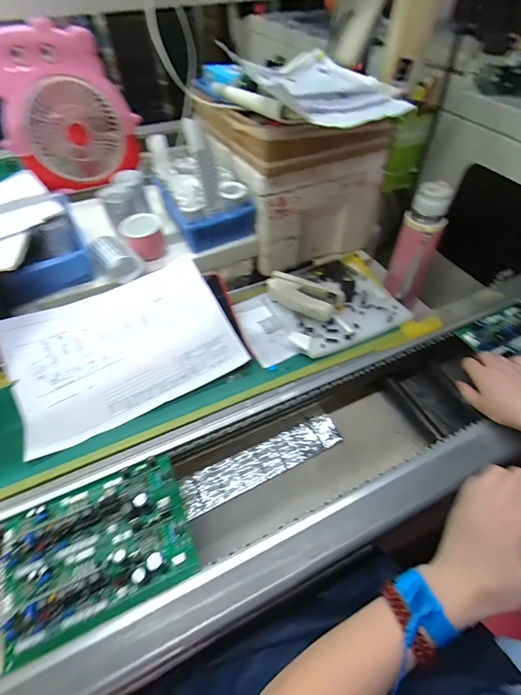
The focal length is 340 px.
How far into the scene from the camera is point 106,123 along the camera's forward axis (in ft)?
2.332

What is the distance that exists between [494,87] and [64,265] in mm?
776

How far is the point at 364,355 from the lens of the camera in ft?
1.628

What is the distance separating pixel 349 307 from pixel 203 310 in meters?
0.232

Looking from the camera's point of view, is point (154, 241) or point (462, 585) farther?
point (154, 241)

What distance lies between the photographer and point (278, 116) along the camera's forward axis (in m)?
0.438

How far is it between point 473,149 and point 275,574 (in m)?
0.766

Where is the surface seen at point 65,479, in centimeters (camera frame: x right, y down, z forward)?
(-22.3, 15.1, 38.8)

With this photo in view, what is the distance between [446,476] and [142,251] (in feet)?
1.761

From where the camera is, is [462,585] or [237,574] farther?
[237,574]

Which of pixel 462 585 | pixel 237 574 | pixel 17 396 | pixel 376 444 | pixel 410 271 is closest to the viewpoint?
pixel 462 585

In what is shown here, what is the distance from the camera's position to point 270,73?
1.813 feet

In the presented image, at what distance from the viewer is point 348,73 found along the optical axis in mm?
532

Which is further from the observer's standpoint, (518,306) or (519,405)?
(518,306)

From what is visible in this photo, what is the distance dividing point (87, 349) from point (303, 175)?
1.466ft

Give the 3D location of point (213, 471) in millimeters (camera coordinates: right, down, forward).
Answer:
(-69, 181, 497)

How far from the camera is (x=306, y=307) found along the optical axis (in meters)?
0.510

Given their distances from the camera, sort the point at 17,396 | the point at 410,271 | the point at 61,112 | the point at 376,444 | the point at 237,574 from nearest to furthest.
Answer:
1. the point at 237,574
2. the point at 17,396
3. the point at 376,444
4. the point at 410,271
5. the point at 61,112

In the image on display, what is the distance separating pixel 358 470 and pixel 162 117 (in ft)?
4.643

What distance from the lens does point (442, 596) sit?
0.275m

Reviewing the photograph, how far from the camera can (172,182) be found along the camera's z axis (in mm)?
571

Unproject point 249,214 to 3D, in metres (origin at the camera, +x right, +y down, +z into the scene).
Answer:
(-0.019, -0.230, 0.587)

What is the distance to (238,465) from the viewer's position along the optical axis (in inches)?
19.87
